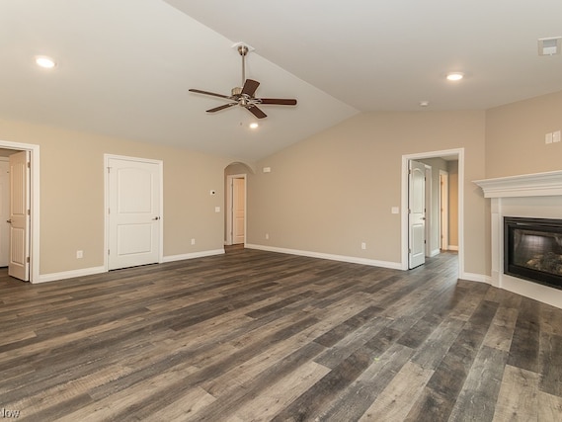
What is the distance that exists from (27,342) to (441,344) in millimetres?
3587

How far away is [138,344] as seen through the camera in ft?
8.43

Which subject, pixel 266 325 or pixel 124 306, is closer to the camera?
pixel 266 325

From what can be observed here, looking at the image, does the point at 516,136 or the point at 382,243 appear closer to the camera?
the point at 516,136

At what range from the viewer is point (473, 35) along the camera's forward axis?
2.59m

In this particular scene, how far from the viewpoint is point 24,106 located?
403 cm

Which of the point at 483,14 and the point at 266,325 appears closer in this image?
the point at 483,14

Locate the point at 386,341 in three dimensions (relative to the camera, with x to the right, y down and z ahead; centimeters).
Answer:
(93, 115, 261)

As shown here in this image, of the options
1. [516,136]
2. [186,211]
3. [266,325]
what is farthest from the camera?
[186,211]

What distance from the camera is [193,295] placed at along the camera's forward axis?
391 cm

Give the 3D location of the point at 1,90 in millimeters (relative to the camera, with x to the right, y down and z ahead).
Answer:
(-3402, -1467, 3652)

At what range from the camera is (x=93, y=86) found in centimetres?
381

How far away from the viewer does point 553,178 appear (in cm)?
339

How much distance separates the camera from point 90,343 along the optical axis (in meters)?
2.58

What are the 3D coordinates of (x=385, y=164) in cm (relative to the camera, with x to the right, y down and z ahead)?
(200, -89, 567)

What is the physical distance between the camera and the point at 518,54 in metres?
2.86

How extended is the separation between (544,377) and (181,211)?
6.07 meters

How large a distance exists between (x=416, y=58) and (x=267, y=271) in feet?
12.8

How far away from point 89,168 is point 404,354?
540cm

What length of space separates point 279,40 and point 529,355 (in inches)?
143

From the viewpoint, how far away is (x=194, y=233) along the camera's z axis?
675 centimetres

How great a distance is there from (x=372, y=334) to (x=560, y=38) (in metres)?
3.05

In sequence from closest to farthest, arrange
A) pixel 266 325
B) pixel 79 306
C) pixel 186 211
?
1. pixel 266 325
2. pixel 79 306
3. pixel 186 211
